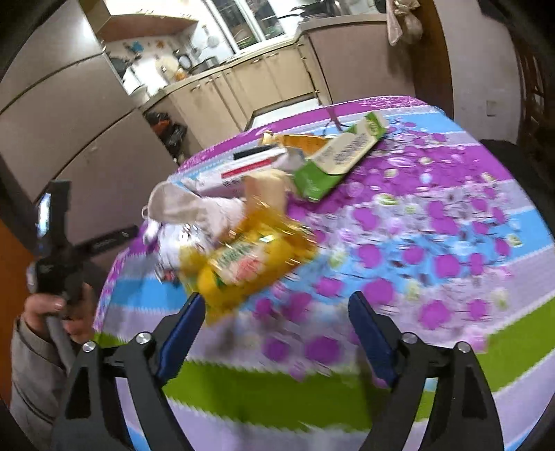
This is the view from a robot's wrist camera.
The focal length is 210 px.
How far off is the spot at pixel (366,272) from whoever took this picture?
(A) 4 cm
(B) 15 cm
(C) 6 cm
(D) 9 cm
(B)
If I drew a straight line from the spot at pixel (136,205) to the spot at pixel (366,272), how long would it be?
(A) 271 cm
(B) 76 cm
(C) 177 cm
(D) 116 cm
(B)
Which one's further back, the spot at pixel (317,146) or the spot at pixel (285,406)?
(A) the spot at pixel (285,406)
(B) the spot at pixel (317,146)
(B)
Which is at less depth: the spot at pixel (249,315) or the spot at pixel (136,205)?
(A) the spot at pixel (136,205)
(B) the spot at pixel (249,315)
(B)
